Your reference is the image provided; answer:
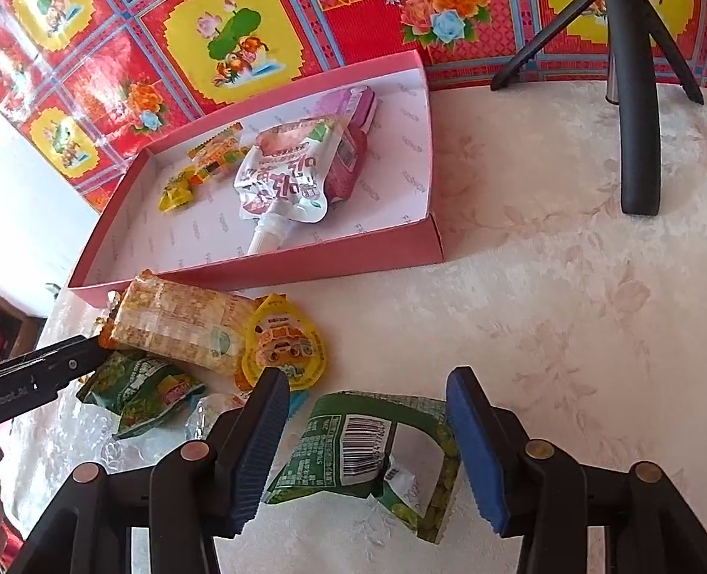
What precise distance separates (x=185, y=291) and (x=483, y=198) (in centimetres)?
16.0

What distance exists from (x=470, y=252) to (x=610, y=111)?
14.9 cm

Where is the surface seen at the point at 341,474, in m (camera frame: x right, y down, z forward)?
(-0.004, 0.057, 0.107)

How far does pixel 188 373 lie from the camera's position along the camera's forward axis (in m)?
0.187

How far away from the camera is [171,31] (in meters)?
0.236

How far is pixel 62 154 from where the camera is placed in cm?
37.2

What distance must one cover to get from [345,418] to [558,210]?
0.140 m

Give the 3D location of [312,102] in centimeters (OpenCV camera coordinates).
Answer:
(-3.4, -14.7, 28.1)

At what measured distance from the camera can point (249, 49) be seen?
0.251m

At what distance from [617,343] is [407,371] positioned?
0.293 feet

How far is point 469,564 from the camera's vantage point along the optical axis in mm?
107

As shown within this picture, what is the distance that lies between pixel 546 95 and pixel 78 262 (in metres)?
0.375

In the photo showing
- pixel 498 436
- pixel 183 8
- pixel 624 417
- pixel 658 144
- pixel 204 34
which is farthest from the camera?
pixel 204 34

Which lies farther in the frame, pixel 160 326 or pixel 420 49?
pixel 420 49

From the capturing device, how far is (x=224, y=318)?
175 millimetres

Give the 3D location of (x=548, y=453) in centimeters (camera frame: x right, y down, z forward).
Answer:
(4.2, 3.7, 7.0)

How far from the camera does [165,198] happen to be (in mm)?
274

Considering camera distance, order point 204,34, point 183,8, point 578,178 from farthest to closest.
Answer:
point 204,34 > point 183,8 > point 578,178

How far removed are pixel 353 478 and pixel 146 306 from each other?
139 mm

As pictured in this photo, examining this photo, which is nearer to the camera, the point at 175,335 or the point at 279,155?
the point at 175,335

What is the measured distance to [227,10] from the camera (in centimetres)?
22.1

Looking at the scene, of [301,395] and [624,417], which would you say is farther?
[301,395]

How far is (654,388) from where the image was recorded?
11.2 centimetres
